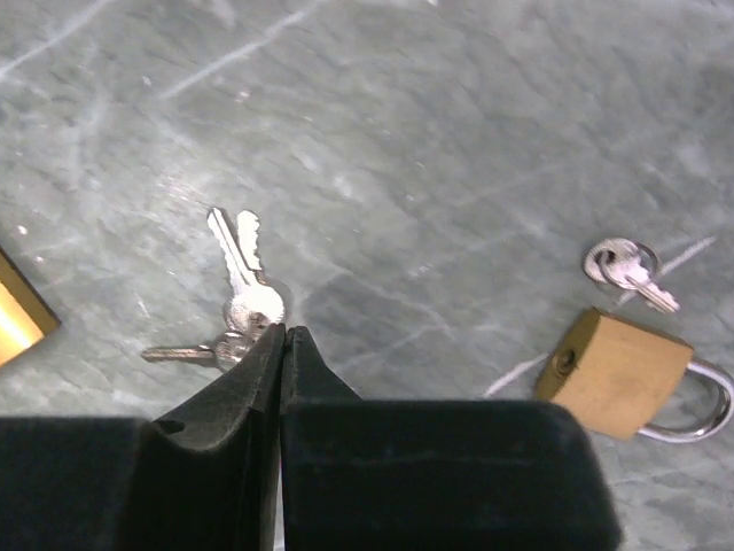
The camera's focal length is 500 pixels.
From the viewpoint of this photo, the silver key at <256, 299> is 16.7 cm away.
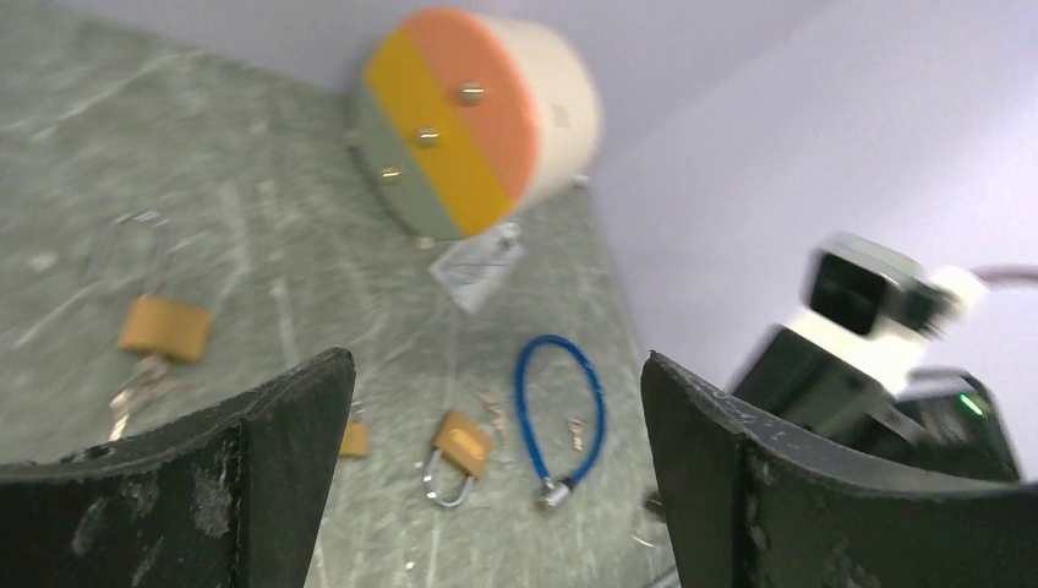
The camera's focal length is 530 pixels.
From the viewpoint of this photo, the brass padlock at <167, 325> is 42.8 cm away.
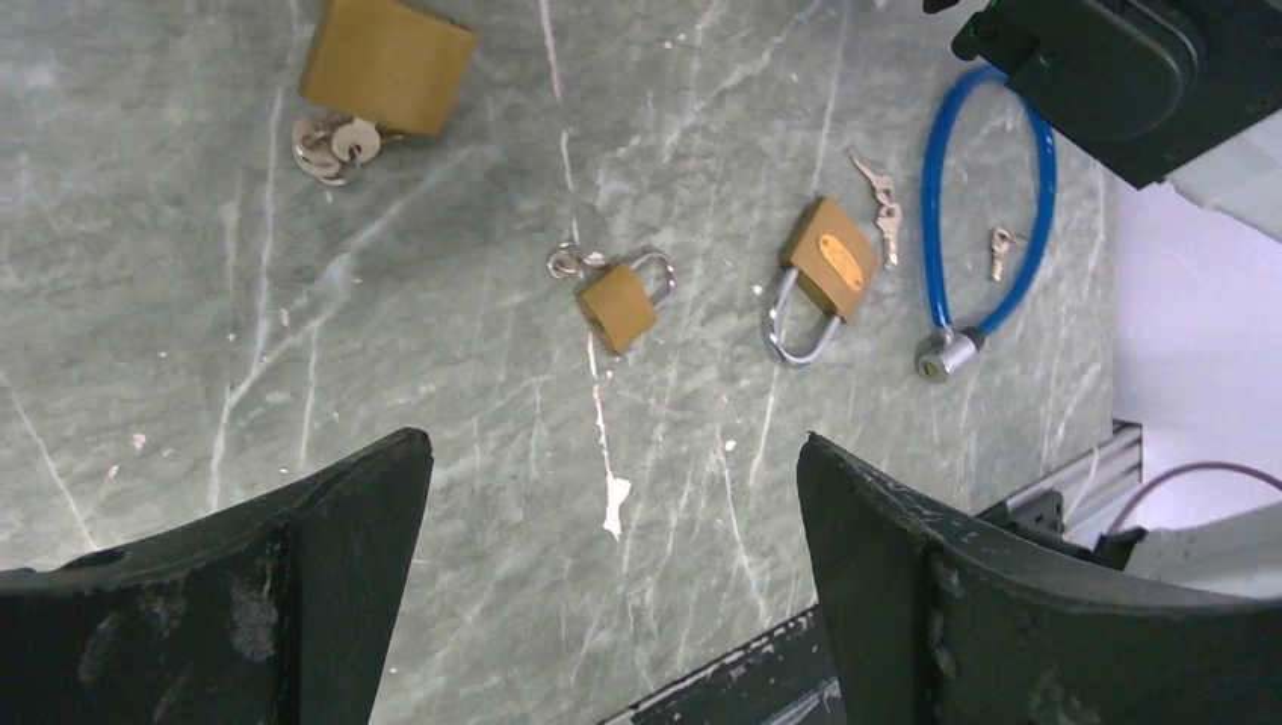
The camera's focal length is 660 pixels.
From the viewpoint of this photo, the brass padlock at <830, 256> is 40.3 cm away.
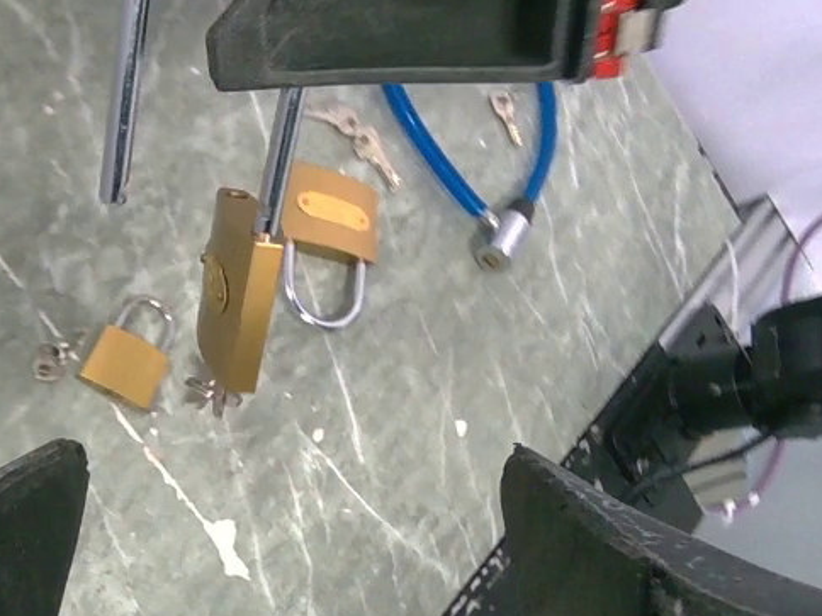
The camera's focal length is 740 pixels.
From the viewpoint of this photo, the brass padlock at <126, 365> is 36.3 cm away.
